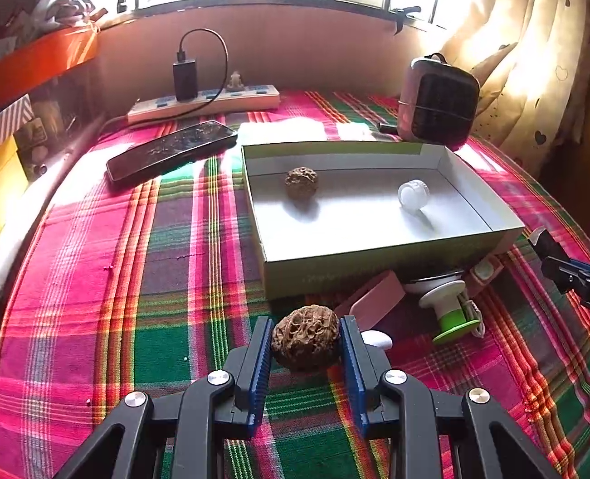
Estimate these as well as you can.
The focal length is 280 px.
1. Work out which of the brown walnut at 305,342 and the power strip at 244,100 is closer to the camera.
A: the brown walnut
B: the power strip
A
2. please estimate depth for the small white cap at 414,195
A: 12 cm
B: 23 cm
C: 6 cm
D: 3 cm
B
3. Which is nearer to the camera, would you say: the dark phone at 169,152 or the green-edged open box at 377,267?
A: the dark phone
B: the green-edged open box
B
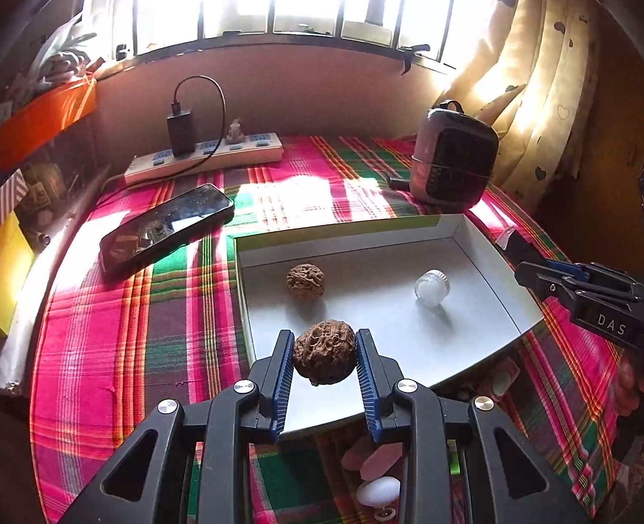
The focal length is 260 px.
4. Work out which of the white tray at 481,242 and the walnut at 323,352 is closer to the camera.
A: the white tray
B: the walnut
B
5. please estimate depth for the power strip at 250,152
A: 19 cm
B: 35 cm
B
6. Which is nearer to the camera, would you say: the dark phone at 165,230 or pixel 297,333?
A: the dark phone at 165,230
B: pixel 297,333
B
